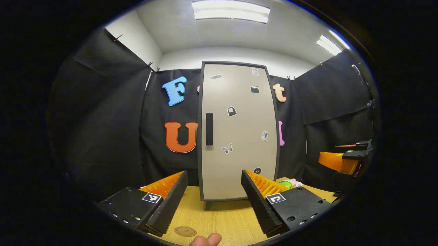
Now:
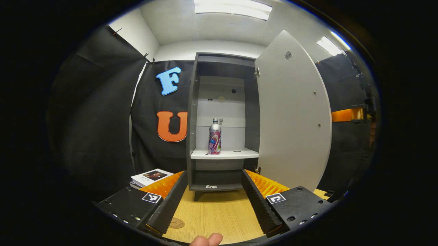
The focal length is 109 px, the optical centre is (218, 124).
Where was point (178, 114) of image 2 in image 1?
[186, 125]
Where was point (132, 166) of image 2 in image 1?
[141, 176]
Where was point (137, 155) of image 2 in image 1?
[145, 166]
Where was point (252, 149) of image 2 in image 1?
hidden
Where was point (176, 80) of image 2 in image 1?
[183, 90]
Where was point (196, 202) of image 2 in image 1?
[207, 211]
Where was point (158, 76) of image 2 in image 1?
[164, 86]
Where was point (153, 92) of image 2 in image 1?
[159, 103]
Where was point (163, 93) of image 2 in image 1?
[169, 104]
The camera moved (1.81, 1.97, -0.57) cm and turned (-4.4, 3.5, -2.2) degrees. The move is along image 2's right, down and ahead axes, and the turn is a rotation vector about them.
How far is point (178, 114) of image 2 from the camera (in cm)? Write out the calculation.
Match in image 1: (186, 125)
Lens distortion: small
Corrected for the turn = (186, 125) rotated by (4.4, -3.5, 2.2) degrees = (179, 115)
Disparity in x = 179 - 178 = 1 px, too small to triangulate
Depth by eye: about 89.3 cm
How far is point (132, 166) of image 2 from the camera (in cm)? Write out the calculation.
Match in image 1: (141, 176)
Lens distortion: too large to triangulate
Depth by eye: about 68.3 cm
